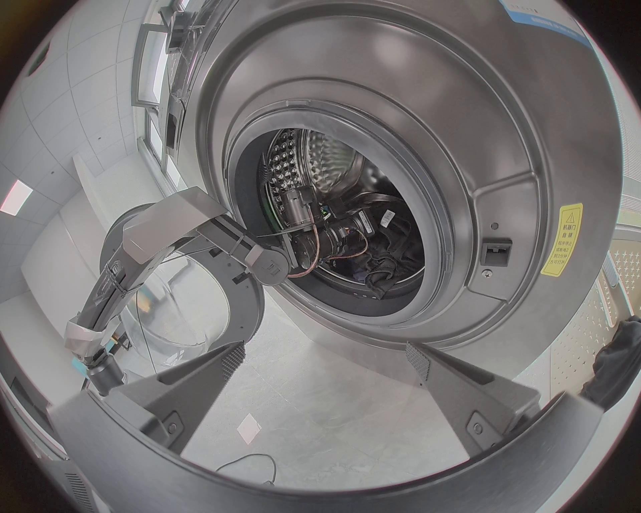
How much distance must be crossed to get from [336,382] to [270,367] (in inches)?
11.60

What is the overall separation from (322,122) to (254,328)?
45.1cm

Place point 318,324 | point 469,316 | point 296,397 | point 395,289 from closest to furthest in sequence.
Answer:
point 469,316
point 395,289
point 318,324
point 296,397

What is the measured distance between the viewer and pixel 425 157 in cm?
8.7

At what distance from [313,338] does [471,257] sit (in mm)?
572

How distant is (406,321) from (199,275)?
0.387 meters

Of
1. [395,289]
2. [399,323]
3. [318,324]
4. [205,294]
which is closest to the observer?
[399,323]

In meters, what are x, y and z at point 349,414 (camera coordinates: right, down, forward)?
(0.078, 0.444, 0.374)

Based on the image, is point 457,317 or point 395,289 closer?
point 457,317

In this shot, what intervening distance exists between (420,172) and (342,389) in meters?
0.579

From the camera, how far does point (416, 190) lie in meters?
0.100

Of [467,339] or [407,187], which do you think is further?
[467,339]

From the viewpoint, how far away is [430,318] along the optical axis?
17.5cm

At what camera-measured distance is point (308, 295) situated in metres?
0.339

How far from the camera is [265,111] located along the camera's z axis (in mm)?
117

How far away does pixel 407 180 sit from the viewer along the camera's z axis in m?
0.099

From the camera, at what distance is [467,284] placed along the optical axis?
120mm

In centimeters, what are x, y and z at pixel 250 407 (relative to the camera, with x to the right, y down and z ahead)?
(-26.0, 56.0, 48.4)

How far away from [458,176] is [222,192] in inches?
12.75

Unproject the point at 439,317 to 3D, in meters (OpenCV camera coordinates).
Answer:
(0.133, 0.069, 0.166)

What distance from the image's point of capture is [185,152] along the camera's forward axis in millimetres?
234

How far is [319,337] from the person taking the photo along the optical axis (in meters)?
0.512
